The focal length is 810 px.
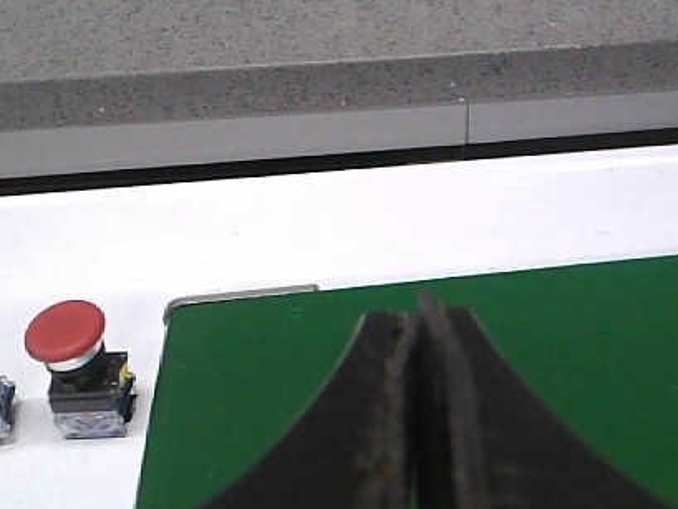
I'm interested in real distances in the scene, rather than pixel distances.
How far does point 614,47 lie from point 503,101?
8.7cm

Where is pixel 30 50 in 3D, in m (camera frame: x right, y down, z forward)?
(-0.218, -0.146, 0.592)

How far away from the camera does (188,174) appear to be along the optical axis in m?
0.631

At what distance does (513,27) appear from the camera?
563mm

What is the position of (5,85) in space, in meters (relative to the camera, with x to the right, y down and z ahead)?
(-0.224, -0.115, 0.567)

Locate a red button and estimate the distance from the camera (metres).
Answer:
(72,350), 0.419 metres

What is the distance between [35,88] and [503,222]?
0.333m

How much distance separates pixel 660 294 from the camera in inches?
16.01

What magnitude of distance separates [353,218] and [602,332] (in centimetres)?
22.8

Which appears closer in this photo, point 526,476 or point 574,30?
point 526,476

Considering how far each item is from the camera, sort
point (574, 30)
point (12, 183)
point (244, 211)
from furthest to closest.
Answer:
point (12, 183), point (244, 211), point (574, 30)

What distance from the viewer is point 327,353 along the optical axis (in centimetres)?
40.7

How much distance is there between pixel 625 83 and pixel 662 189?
81 mm

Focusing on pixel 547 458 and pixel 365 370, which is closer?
pixel 547 458

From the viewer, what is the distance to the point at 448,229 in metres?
0.561

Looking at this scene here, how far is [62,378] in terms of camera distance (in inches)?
17.22

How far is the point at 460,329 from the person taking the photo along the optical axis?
3.81 inches

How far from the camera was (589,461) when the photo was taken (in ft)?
0.219
